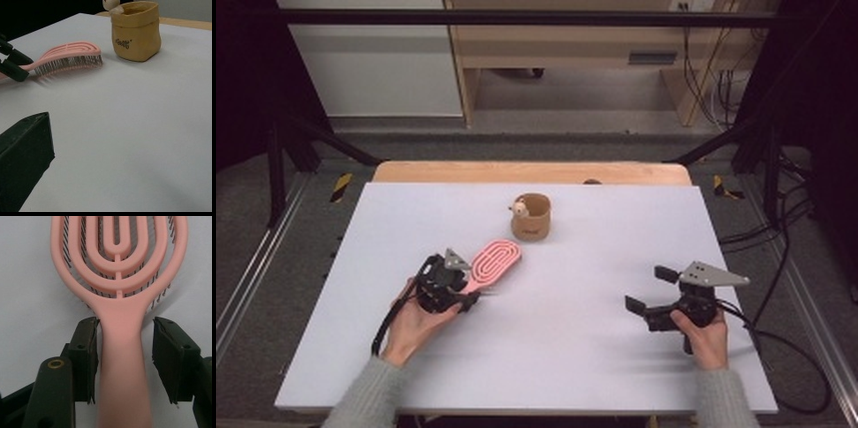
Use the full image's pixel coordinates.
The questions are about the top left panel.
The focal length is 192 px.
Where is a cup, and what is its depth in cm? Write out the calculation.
Position in the image: (136, 33)
Edges: (112, 33), (159, 30)
Span in the image = √((159 − 112)² + (33 − 30)²) = 47 px
True span ≈ 7.5 cm
Distance from the camera = focal length × true span ÷ span in the image = 192 × 7.5 ÷ 47 = 30.6 cm
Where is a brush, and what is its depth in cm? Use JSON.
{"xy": [69, 55], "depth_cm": 31.5}
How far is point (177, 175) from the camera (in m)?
0.160
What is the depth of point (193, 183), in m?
0.152
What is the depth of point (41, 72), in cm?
33.4
